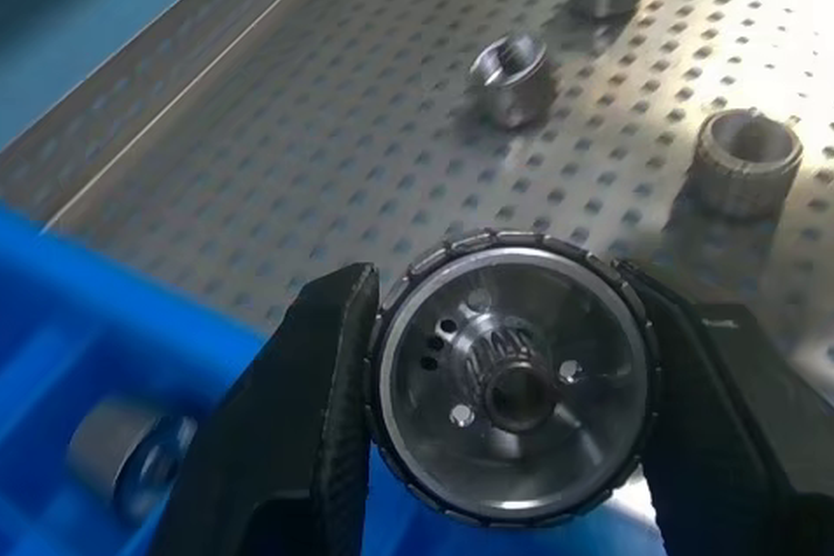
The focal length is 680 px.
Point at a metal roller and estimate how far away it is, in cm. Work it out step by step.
Pixel: (516, 368)
Edge pixels: (506, 525), (521, 233)
Span in the image = √((521 - 506)² + (525 - 233)²) = 292 px
True span ≈ 3.7 cm
Distance from the camera = focal length × true span / span in the image = 680 × 3.7 / 292 = 8.6 cm
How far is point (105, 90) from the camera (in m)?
0.312
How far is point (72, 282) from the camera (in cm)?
20.0
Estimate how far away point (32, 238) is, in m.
0.213
